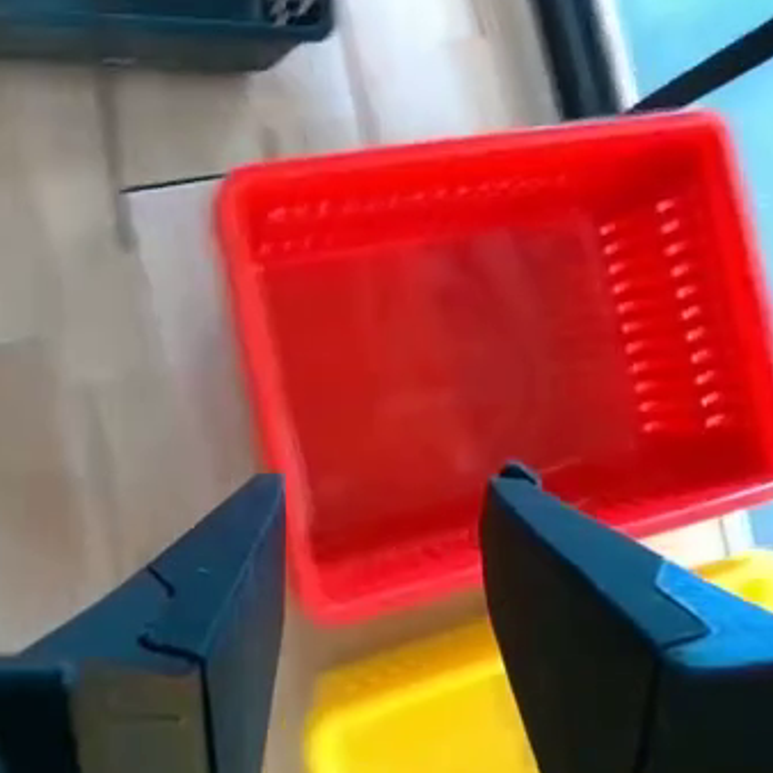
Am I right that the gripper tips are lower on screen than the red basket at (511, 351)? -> Yes.
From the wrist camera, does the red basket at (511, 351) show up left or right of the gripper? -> With respect to the fingers, the red basket at (511, 351) is located on the right.
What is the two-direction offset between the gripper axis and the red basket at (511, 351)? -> To center the red basket at (511, 351) on the tool axis, the gripper moves 6.5 cm to the right and 3.7 cm down.
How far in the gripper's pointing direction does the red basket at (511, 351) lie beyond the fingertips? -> The forward distance from the fingertips along the gripper's axis to the red basket at (511, 351) is 18.1 cm.
